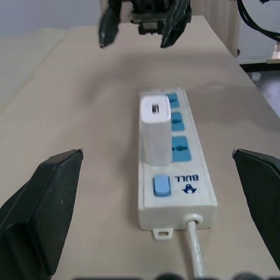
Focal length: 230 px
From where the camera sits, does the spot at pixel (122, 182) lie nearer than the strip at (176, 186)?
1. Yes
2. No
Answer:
2
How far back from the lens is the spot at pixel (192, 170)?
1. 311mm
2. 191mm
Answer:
2
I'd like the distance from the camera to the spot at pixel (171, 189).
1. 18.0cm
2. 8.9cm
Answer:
1
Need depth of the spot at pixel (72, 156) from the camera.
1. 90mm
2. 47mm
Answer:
1
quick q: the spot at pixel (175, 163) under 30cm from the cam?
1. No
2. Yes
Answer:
2
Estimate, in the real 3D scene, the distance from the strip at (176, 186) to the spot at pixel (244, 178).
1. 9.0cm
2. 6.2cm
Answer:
1
